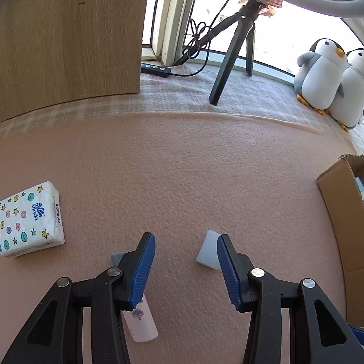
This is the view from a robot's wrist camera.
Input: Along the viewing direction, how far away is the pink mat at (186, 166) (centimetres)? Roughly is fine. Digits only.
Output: 19
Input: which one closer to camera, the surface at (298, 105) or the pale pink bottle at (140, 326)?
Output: pale pink bottle at (140, 326)
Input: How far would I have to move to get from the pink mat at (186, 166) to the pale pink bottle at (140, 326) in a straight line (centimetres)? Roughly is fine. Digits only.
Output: 16
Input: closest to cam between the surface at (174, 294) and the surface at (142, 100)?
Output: surface at (174, 294)
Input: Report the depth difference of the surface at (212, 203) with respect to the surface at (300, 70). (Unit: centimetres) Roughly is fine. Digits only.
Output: -14
